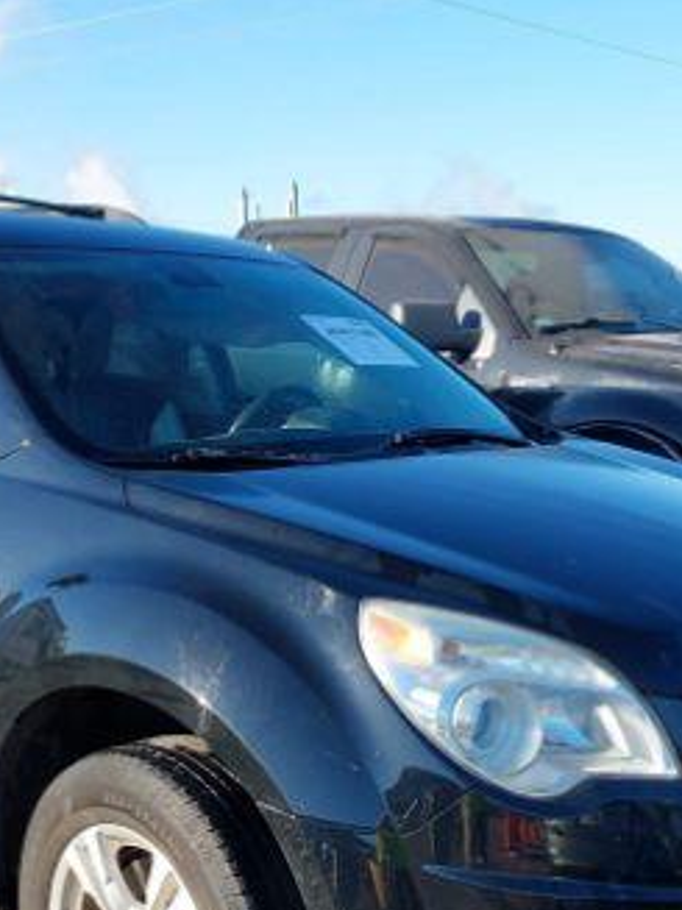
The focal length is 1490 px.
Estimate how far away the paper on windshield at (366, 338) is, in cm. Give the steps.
Edges: (301, 317), (416, 365)
True size ≈ 34.3 cm
Size in pixels = √((416 - 301)² + (365 - 317)²) = 125 px
Depth = focal length · true size / size in pixels = 1490 · 34.3 / 125 = 408.9 cm
